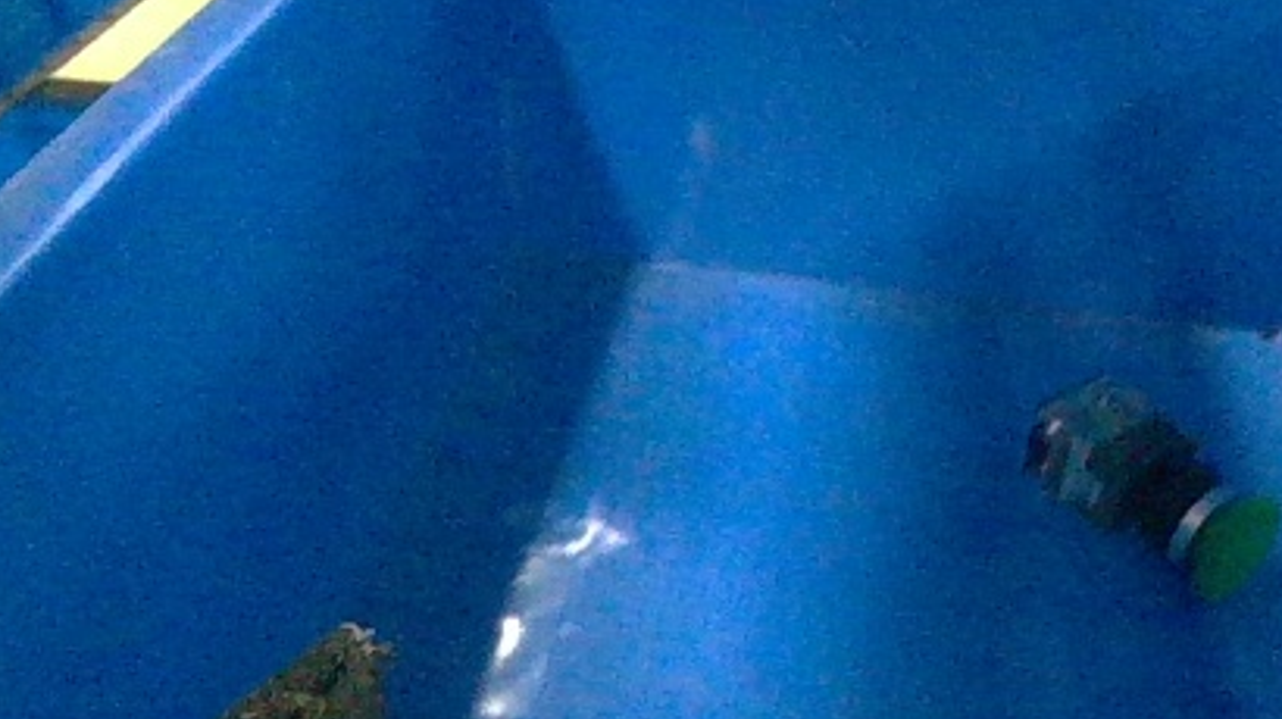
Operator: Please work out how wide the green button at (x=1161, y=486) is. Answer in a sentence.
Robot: The real width of the green button at (x=1161, y=486) is roughly 0.038 meters.
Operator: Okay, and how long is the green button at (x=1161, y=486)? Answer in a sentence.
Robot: Physically, the green button at (x=1161, y=486) is about 0.083 meters in length.
